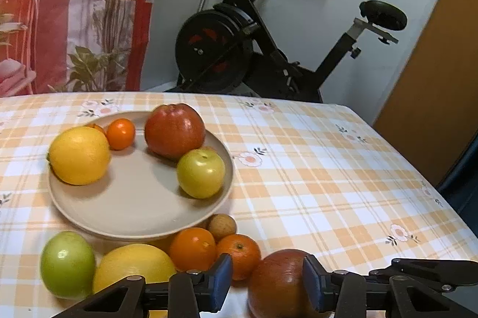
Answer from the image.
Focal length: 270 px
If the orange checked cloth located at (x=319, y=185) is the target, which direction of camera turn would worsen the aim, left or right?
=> left
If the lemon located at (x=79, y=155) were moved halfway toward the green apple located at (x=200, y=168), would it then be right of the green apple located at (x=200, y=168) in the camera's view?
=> no
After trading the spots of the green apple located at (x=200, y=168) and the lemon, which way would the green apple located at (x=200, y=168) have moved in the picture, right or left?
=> left
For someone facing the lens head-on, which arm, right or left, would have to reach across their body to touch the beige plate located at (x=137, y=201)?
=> left
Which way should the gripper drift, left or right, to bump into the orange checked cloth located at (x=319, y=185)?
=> right
